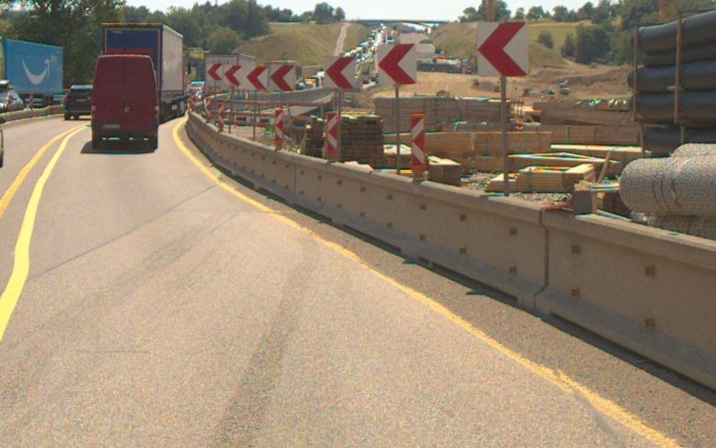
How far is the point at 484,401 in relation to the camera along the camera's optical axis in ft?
25.0

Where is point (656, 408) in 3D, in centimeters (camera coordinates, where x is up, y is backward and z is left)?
(-91, -747, -155)

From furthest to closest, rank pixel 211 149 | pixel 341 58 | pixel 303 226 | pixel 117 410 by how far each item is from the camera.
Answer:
pixel 211 149 > pixel 341 58 > pixel 303 226 > pixel 117 410

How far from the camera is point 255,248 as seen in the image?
15.7 metres

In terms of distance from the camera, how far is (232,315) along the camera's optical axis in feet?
34.8

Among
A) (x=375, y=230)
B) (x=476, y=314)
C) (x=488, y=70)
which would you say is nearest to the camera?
(x=476, y=314)

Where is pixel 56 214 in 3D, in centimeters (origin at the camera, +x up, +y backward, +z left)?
(11, -1989, 442)

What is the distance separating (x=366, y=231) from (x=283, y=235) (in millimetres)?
1138

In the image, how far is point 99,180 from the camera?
91.5ft

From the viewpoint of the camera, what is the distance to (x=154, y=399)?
7.59 m

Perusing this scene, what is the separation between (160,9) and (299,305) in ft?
156

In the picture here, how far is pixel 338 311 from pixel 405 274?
248cm

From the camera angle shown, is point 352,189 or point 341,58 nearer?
point 352,189

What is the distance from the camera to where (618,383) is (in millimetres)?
8060

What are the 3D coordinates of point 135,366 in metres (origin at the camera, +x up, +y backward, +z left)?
(-0.83, -8.40, 1.36)

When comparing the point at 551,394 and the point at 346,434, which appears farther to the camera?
the point at 551,394

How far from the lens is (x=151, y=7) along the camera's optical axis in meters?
56.9

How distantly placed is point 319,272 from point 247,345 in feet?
14.3

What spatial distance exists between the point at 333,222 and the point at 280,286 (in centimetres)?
648

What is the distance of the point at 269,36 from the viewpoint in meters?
32.2

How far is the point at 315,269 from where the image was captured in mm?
13723

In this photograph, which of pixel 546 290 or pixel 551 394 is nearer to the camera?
pixel 551 394

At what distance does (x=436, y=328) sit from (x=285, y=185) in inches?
540
